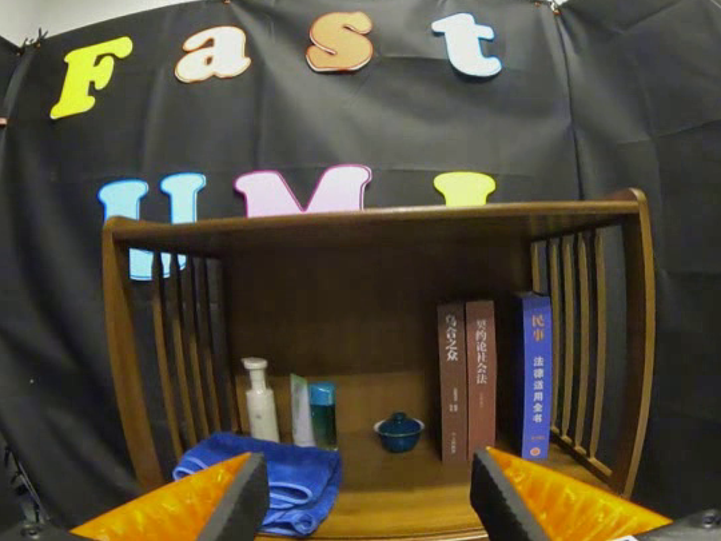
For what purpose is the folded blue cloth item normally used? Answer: Drying or wiping.
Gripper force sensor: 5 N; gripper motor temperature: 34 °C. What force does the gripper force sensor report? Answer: 5 N.
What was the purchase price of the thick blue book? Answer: The price of the blue book cannot be determined from the photo.
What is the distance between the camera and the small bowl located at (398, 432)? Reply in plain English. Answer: The distance between the lens and the small bowl located at (398, 432) is 60.7 cm.
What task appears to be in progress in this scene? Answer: The gripper appears to be positioned to handle or arrange items on a wooden shelf.
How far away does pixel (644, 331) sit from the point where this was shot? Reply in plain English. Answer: Relative to the camera, pixel (644, 331) sits at a depth of 37.8 cm.
